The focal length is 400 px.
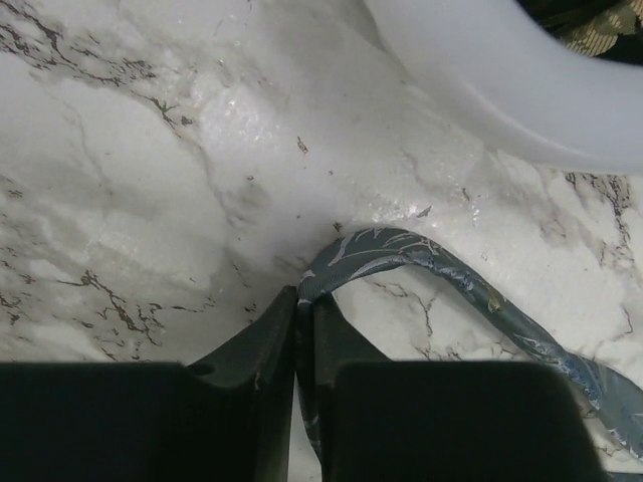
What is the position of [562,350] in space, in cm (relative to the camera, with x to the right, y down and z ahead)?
(11.3, 5.0, 18.5)

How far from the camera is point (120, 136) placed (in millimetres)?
133

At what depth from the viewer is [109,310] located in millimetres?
143

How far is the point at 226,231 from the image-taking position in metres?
0.146

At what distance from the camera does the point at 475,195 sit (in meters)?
0.162

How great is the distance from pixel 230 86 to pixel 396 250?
85 mm

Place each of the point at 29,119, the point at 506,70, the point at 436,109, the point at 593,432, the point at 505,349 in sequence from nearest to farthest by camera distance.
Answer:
the point at 506,70, the point at 29,119, the point at 436,109, the point at 505,349, the point at 593,432

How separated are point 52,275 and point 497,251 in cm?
17.4

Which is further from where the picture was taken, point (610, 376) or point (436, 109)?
point (610, 376)

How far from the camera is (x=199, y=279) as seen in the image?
0.483 feet

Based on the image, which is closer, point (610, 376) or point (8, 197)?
point (8, 197)

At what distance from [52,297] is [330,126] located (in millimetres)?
117

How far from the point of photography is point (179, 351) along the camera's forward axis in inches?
5.95

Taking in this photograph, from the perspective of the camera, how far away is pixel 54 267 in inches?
5.39

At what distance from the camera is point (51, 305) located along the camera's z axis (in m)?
0.139

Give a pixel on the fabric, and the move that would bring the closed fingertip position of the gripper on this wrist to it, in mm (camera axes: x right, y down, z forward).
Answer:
[442,265], offset (55, -11, 12)

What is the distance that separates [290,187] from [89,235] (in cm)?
7.3

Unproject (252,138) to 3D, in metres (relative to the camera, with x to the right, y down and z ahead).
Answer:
(-0.026, -0.039, 0.141)
